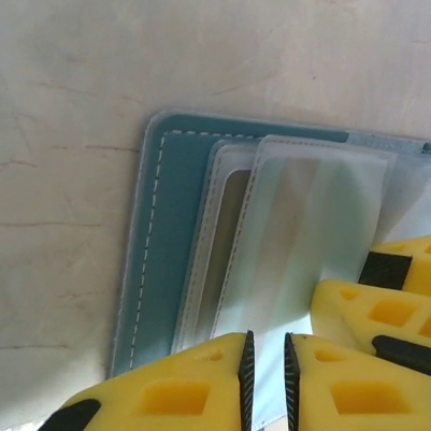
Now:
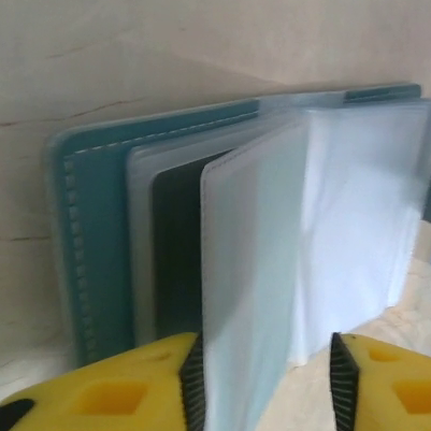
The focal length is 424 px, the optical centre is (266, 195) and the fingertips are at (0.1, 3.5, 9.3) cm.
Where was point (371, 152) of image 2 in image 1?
out of view
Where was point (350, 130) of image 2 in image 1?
[422, 178]
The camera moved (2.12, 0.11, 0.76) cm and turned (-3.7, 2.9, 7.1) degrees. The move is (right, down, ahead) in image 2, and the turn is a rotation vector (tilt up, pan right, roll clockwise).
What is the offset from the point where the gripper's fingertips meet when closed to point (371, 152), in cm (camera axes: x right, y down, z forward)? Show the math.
Same point in image 1: out of view, so can't triangulate
Depth by eye ≈ 15.0 cm
Right of the camera = (x − centre x) × depth / focal length = (371 − 266) × 15.0 / 424 = 3.7 cm
Down from the camera = (y − centre y) × depth / focal length = (152 − 195) × 15.0 / 424 = -1.5 cm
Offset = (right, down, depth) − fingertips = (3.7, -1.5, 15.0) − (0.1, 3.5, 9.3) = (3.6, -5.0, 5.7) cm
Between the fingers? no
